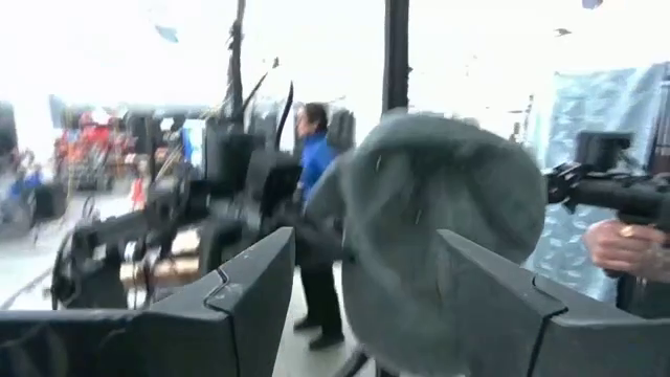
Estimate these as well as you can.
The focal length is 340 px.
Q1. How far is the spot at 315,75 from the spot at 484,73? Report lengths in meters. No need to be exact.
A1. Just about 1.54 m.

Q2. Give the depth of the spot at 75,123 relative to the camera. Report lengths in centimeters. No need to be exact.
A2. The camera is 341 cm from the spot at 75,123.

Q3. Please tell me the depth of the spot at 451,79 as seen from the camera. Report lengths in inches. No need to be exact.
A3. The spot at 451,79 sits about 122 in away.

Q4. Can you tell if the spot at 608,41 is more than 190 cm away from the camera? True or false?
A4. True.

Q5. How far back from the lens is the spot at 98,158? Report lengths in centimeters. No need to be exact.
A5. It's about 352 cm away.

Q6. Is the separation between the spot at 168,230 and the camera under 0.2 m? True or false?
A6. False.

